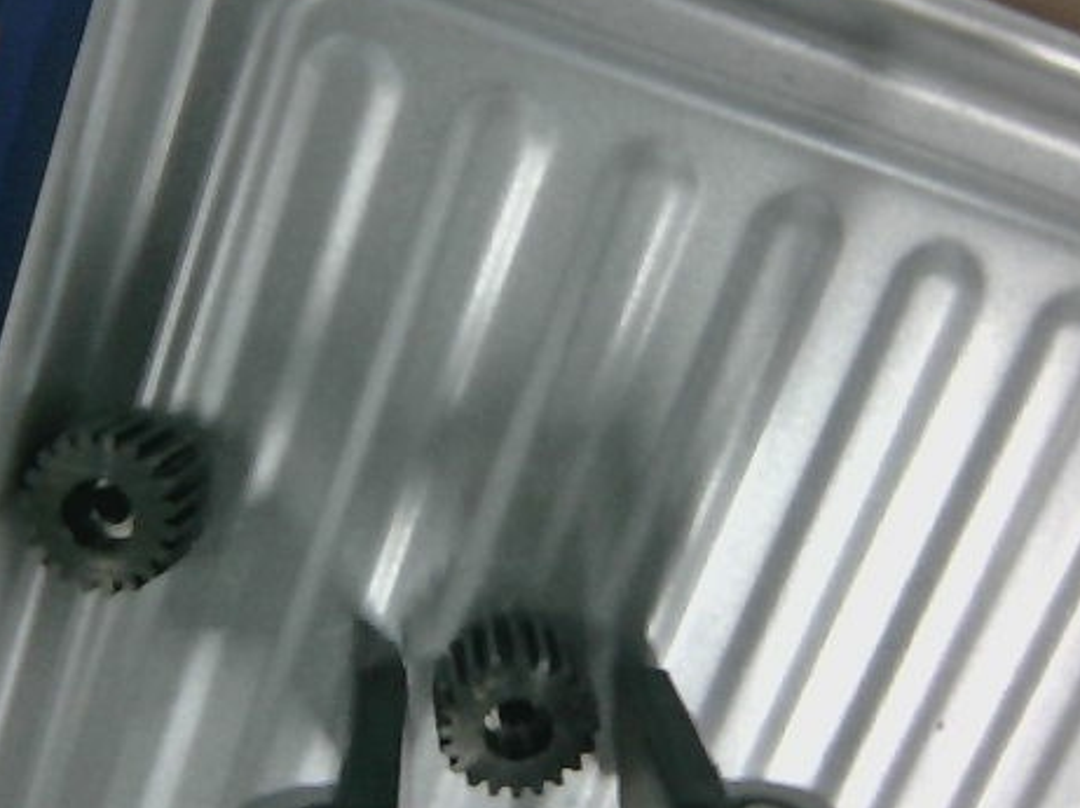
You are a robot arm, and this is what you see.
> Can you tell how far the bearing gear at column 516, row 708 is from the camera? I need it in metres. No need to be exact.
0.15 m
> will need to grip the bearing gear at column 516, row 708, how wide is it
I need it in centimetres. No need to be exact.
2 cm
